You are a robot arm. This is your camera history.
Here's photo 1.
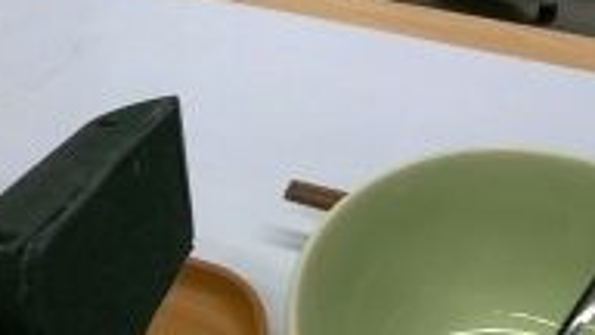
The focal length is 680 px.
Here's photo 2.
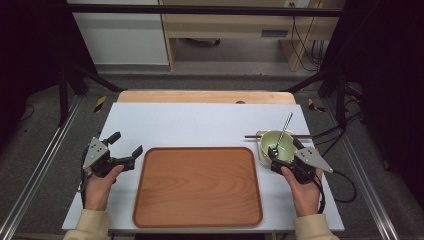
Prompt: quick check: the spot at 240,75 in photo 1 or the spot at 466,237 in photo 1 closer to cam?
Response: The spot at 466,237 in photo 1.

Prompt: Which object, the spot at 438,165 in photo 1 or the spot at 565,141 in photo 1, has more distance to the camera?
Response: The spot at 565,141 in photo 1.

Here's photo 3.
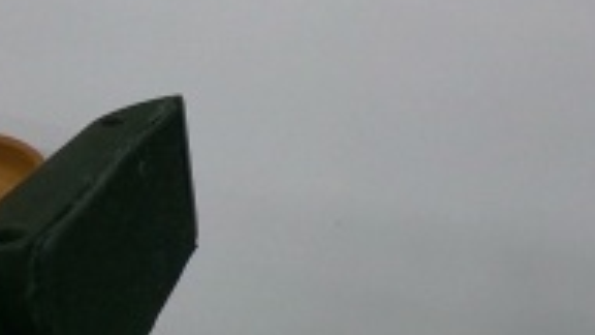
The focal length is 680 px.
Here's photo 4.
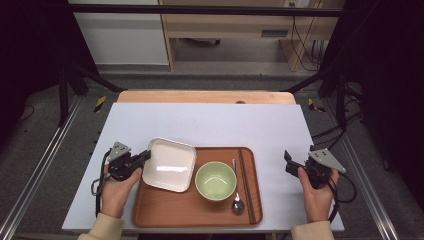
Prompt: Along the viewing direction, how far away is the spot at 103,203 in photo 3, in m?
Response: Approximately 0.079 m.

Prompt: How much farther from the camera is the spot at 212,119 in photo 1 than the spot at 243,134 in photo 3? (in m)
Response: 0.090 m.

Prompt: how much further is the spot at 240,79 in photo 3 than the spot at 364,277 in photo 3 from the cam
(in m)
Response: Approximately 0.073 m.

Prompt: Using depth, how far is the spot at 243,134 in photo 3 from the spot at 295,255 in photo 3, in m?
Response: Approximately 0.060 m.

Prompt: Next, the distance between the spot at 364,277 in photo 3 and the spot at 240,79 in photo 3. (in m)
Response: Approximately 0.109 m.

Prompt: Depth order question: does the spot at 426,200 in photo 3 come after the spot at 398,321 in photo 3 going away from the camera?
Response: Yes.

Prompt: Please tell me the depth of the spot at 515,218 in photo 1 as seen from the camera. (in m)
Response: Approximately 0.204 m.

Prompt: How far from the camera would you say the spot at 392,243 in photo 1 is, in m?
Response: Approximately 0.196 m.

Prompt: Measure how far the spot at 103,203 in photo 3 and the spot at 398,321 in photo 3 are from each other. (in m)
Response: Approximately 0.131 m.

